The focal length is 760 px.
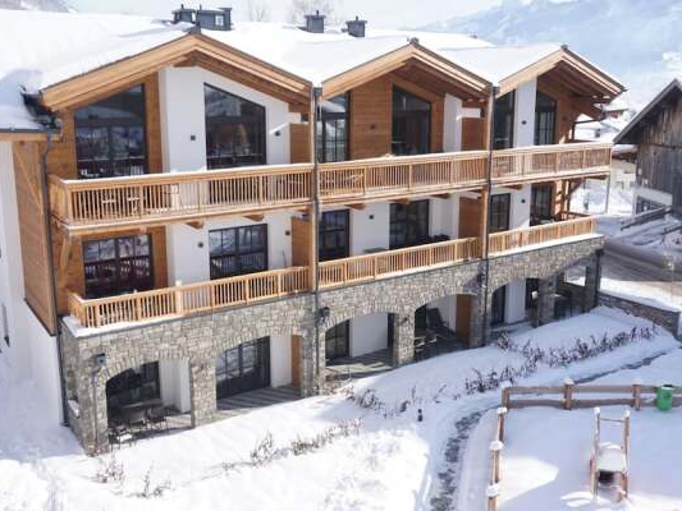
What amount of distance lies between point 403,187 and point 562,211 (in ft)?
31.1

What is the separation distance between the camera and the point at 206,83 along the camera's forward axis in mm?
19453

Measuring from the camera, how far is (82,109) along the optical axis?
1805 cm

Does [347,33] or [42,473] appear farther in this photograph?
[347,33]

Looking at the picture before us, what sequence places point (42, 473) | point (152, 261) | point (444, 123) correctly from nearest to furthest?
point (42, 473) < point (152, 261) < point (444, 123)

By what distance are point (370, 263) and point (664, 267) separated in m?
17.9

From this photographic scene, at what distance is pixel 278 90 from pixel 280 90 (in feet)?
0.40

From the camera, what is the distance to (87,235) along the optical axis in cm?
1829

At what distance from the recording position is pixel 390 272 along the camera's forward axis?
22218 millimetres

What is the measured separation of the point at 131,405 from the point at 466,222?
478 inches

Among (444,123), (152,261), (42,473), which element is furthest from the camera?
(444,123)

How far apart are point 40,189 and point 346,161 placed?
852 centimetres

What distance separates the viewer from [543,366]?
22.8 metres

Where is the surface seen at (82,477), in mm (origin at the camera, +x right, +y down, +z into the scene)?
(-5589, 4800, 16277)

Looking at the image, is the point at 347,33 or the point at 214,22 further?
the point at 347,33

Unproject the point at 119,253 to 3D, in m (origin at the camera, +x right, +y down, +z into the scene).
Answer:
(-5.63, -0.05, 19.17)

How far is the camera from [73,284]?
729 inches

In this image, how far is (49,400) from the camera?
63.7ft

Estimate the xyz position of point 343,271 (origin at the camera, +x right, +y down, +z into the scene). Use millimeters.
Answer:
(71, 448, 21173)

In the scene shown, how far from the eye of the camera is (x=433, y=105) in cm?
2417

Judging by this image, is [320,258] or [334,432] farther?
[320,258]

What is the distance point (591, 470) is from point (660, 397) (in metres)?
4.62

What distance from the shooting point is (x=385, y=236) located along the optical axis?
23.9 metres
